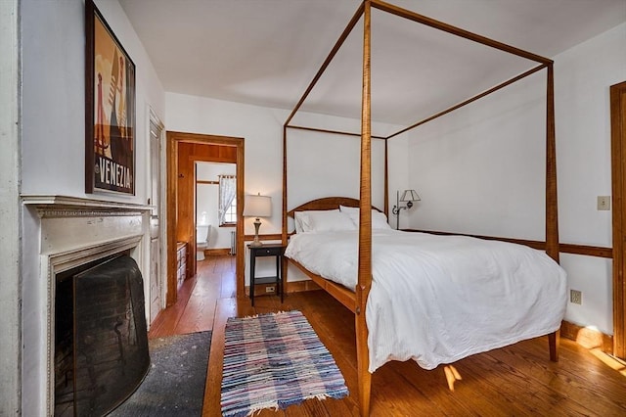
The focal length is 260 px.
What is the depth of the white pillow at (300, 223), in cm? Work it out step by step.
Edge pixels: (299, 211), (299, 232)
True size ≈ 28.0 cm
Apparent size = 232 - 211 = 21 px
Distance = focal length * true size / apparent size = 260 * 28.0 / 21 = 346.7 cm
